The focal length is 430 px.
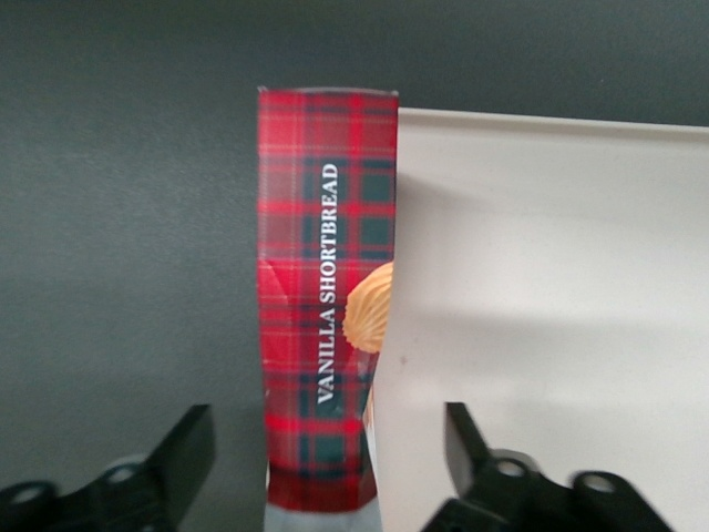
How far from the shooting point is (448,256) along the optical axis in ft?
0.756

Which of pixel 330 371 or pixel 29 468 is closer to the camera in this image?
pixel 330 371

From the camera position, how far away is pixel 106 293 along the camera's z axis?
22.1cm

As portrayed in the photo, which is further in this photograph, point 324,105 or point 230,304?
point 230,304

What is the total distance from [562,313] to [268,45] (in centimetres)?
21.2

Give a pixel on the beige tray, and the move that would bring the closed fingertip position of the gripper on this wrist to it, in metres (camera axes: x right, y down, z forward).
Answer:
[553,278], offset (0.119, -0.049, 0.070)

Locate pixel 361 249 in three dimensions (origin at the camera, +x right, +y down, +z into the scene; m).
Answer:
(0.001, -0.006, 0.120)

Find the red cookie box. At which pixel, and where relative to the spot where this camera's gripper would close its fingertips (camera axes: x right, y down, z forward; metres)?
(321,321), offset (0.002, -0.038, -0.043)

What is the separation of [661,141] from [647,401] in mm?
145

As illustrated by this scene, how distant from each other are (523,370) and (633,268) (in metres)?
0.084

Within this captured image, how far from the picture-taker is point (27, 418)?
219 millimetres

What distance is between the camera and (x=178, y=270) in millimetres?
223

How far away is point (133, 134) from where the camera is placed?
221 millimetres

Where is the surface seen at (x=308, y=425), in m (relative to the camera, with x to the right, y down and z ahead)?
(-0.014, 0.043, 0.122)

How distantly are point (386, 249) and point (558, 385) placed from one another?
16.7cm

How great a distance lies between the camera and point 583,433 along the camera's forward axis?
23.5 centimetres

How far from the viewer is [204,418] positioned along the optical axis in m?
0.141

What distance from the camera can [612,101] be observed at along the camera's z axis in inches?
9.23

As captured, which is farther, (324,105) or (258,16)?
(258,16)
